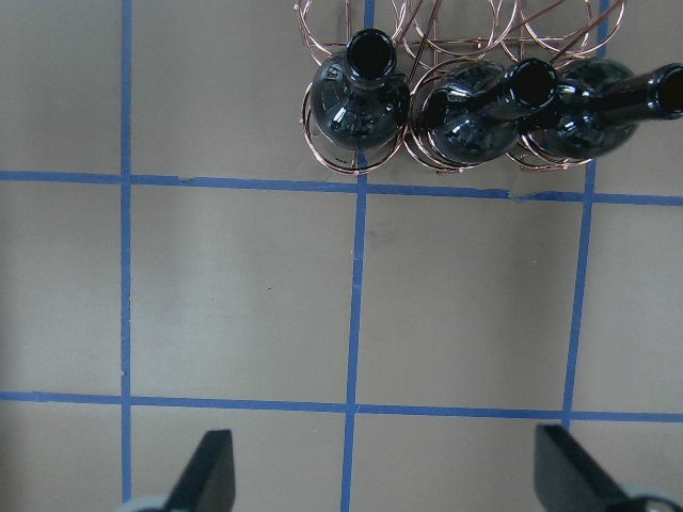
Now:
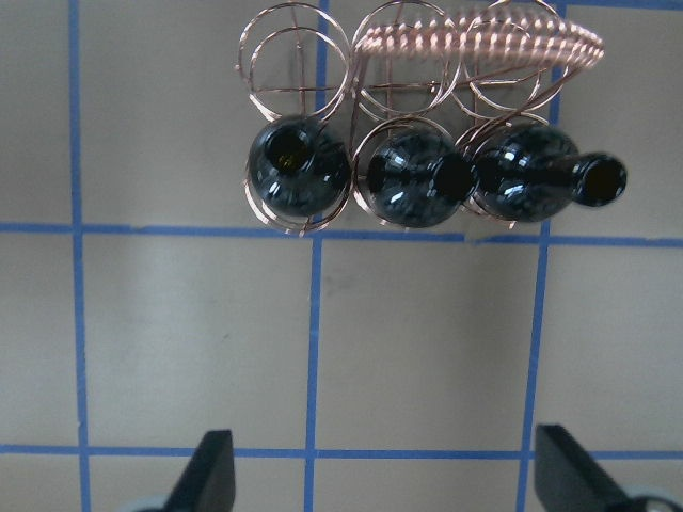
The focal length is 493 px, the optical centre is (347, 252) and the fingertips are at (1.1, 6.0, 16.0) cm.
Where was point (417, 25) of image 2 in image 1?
out of view
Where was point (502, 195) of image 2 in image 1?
[561, 130]
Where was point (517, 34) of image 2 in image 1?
out of view
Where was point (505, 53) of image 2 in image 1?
out of view
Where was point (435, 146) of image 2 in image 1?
[498, 76]
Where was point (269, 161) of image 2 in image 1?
[342, 81]
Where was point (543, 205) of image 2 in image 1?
[603, 137]
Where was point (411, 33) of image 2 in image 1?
out of view
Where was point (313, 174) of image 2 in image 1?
[378, 101]
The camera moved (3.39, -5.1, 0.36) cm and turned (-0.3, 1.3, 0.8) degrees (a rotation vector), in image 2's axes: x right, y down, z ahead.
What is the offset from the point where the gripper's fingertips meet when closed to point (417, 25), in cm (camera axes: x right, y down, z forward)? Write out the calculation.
Match in image 1: out of view, so can't triangulate
Depth by eye: about 18.1 cm
Right of the camera = (x - centre x) * depth / focal length = (417 - 347) * 18.1 / 493 = 2.6 cm
Down from the camera = (y - centre y) * depth / focal length = (25 - 252) * 18.1 / 493 = -8.3 cm
From the fingertips = (right, down, depth) - fingertips = (2.6, -8.3, 18.1) - (1.1, 6.0, 16.0) = (1.5, -14.3, 2.1) cm
Between the fingers? no
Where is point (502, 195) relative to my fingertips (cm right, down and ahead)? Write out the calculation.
Match in image 1: (561, 130)
Lens distortion: small
With the camera's turn undone = (561, 130) rotated by (0.3, -1.3, -0.8) degrees = (546, 126)
Disparity in y = 126 - 195 = -69 px
Pixels from centre = 126 - 252 = -126 px
Depth = (focal length * move down - pixels from centre * move ahead) / disparity = (493 * (-5.1) - (-126) * 0.36) / (-69) = (-2514.3 - (-45.36)) / (-69) = -2468.94 / (-69) = 35.8 cm
Right of the camera = (x - centre x) * depth / focal length = (502 - 347) * 35.8 / 493 = 11.3 cm
Down from the camera = (y - centre y) * depth / focal length = (195 - 252) * 35.8 / 493 = -4.1 cm
From the fingertips = (right, down, depth) - fingertips = (11.3, -4.1, 35.8) - (1.1, 6.0, 16.0) = (10.2, -10.1, 19.8) cm
Between the fingers? no
